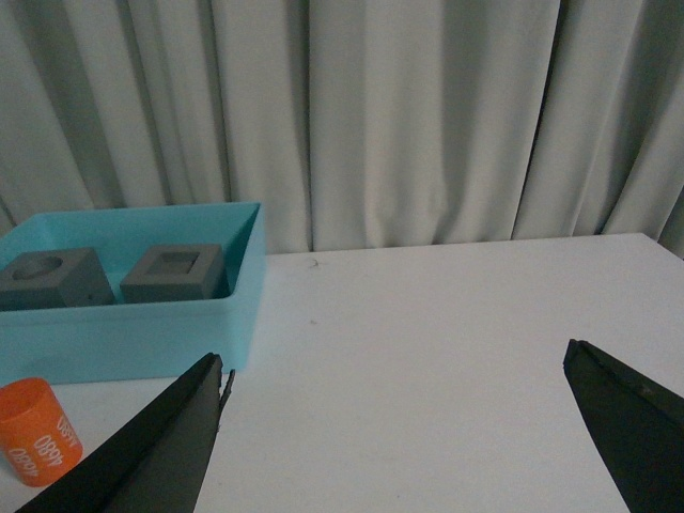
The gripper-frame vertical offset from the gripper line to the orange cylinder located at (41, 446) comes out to 0.23m down.
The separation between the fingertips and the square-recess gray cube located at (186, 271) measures 0.43m.
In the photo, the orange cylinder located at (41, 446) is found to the left of the gripper.
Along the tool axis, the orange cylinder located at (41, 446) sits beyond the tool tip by 0.14m.
